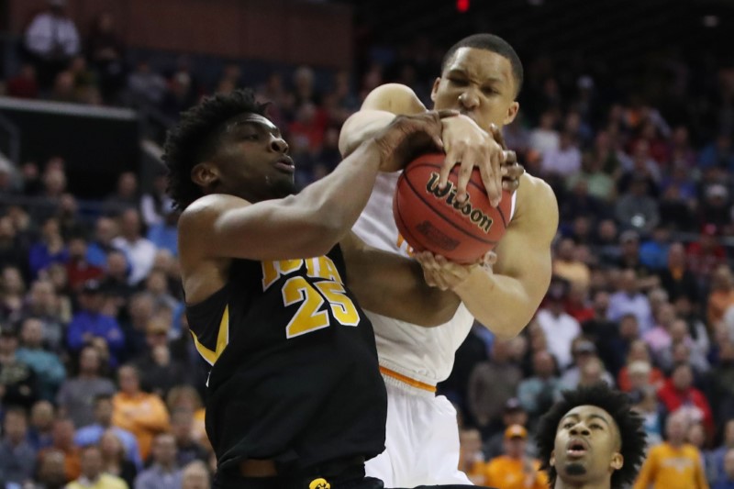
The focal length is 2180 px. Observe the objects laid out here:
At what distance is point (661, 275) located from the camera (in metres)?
24.6

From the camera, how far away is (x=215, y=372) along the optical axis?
6.28 metres

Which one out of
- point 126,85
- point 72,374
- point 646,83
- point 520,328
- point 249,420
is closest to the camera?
point 249,420

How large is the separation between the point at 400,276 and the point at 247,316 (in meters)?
1.05

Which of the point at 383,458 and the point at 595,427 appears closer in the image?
the point at 383,458

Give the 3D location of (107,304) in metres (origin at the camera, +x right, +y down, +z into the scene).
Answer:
(-2.10, 0.48, 17.72)

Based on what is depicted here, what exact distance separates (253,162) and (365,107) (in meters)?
1.22

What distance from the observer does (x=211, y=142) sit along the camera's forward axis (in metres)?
6.80

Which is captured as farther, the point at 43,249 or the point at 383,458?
the point at 43,249

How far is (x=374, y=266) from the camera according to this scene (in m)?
7.17

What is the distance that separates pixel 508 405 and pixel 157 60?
12.2 metres

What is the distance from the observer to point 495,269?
7.35 metres

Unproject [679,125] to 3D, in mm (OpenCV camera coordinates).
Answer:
(4936, -1885, 34519)

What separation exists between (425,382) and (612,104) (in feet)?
91.6

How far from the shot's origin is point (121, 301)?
18.3m

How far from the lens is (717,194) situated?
27.8 metres

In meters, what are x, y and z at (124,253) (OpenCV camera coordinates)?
(-2.16, 0.08, 19.46)

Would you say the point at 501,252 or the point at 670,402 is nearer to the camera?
the point at 501,252

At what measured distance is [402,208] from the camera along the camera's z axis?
674 centimetres

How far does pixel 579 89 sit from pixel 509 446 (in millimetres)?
17735

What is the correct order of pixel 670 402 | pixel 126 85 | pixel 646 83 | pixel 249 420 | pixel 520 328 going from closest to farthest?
pixel 249 420, pixel 520 328, pixel 670 402, pixel 126 85, pixel 646 83

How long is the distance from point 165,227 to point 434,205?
47.3 ft

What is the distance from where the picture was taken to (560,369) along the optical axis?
20.0 m
